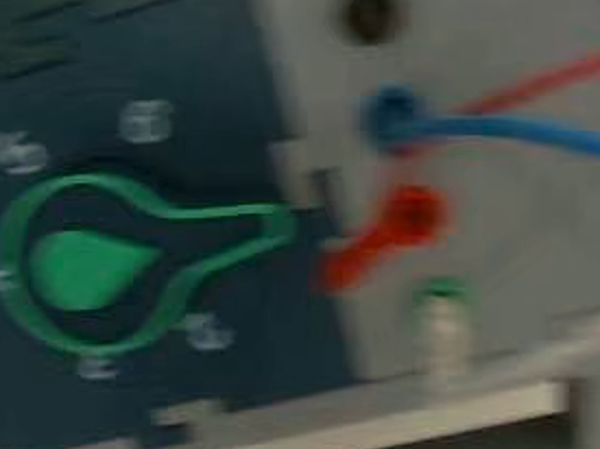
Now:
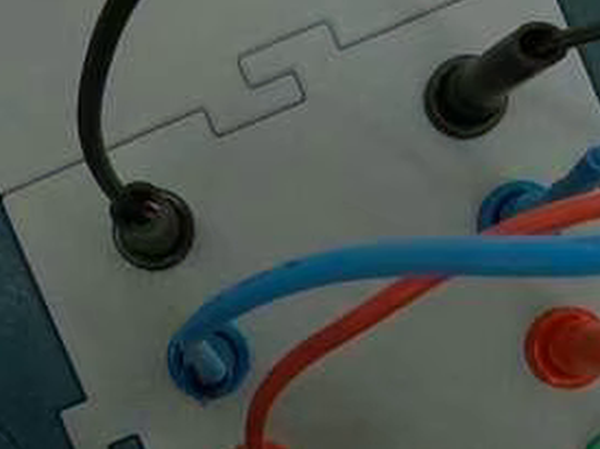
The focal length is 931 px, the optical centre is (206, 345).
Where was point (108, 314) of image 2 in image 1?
[322, 76]
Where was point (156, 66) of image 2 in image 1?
out of view
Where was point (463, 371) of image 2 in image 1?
[587, 155]
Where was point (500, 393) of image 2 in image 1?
out of view
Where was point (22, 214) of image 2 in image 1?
out of view
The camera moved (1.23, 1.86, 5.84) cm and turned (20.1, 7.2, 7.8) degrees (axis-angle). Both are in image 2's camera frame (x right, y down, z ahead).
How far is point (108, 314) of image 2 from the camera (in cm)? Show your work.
Same point in image 1: (322, 76)
Lens distortion: small
Without the rotation = (322, 76) rotated by (-20.1, -7.2, -7.8) degrees = (187, 405)
Shift in y = 405 - 314 = 91 px
Pixels from centre = 405 - 345 = 60 px
Depth = (focal length · move down - pixels from centre · move ahead) / shift = (931 · 1.86 - 60 · 5.84) / 91 = (1731.66 - 350.4) / 91 = 1381.26 / 91 = 15.2 cm
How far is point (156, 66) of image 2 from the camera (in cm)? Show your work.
Same point in image 1: out of view, so can't triangulate
Depth ≈ 15.5 cm
